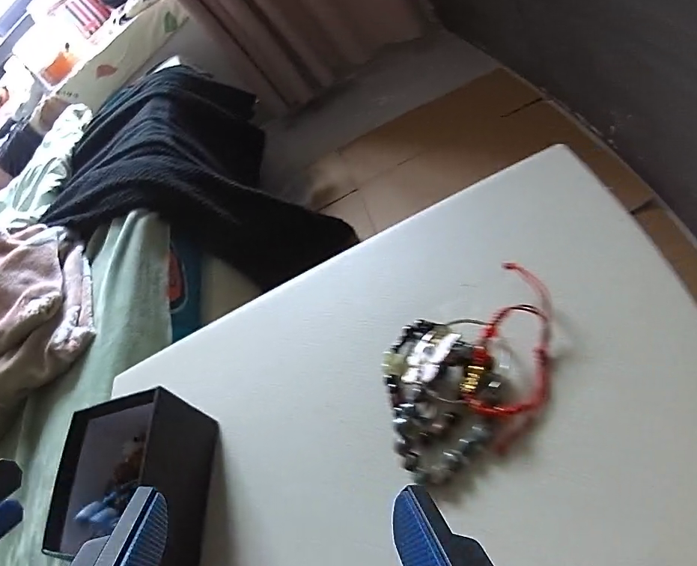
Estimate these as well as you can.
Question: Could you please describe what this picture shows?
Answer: A gripper is held over a white surface with a pile of beaded and red cord bracelets and an open black box, beside a bed with fabrics and a dark cloth on it.

Question: Given the box at x=189, y=462 and the point at x=352, y=255, return the one closer to the camera.
Answer: The box at x=189, y=462.

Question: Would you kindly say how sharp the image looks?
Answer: Somewhat blurry.

Question: Looking at this photo, what's the depth of the point at x=308, y=387? Roughly is fine.
Answer: Roughly 0.27 m.

Question: In three-dimensional space, how far apart are the point at x=308, y=387 and the point at x=261, y=40? Roughly is fine.
Answer: Roughly 1.32 m.

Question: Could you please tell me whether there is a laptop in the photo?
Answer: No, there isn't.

